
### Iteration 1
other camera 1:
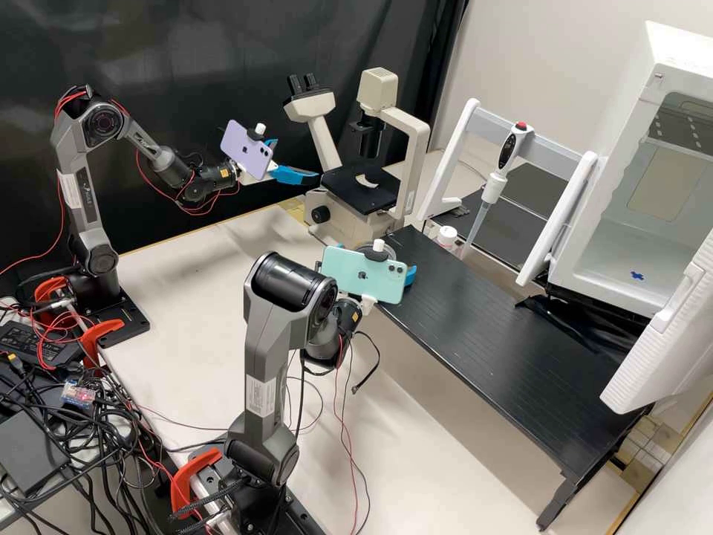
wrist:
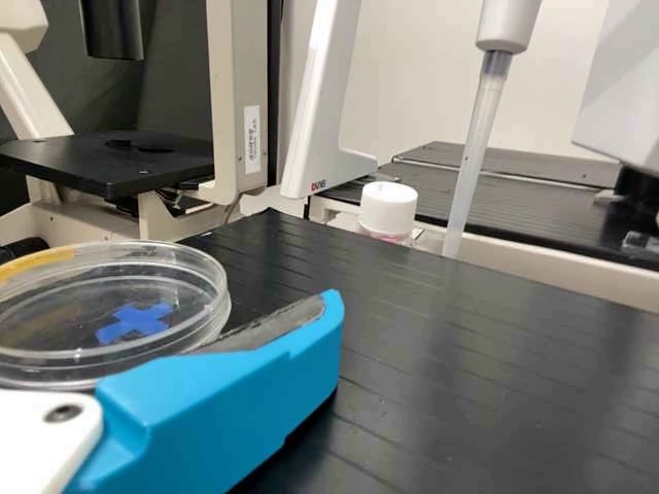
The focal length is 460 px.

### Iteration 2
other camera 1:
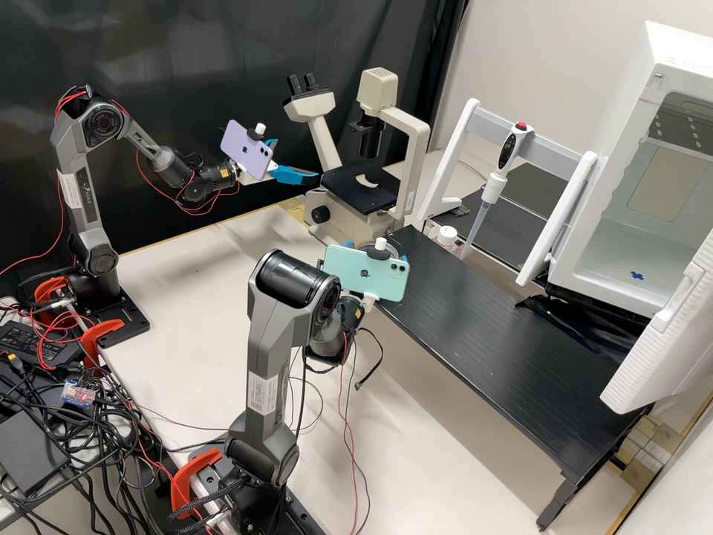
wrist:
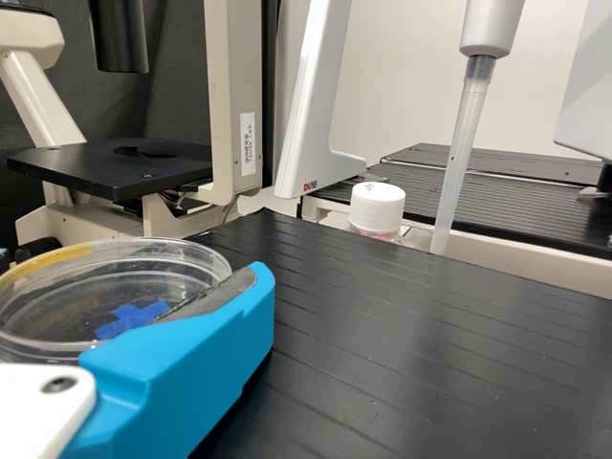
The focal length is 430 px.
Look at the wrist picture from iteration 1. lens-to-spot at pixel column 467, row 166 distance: 32cm
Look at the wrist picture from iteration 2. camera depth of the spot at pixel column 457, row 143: 30cm
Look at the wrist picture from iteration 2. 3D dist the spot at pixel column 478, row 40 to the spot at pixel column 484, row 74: 2cm
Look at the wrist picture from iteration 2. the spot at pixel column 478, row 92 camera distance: 29cm
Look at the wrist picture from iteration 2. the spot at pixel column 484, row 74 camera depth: 29cm
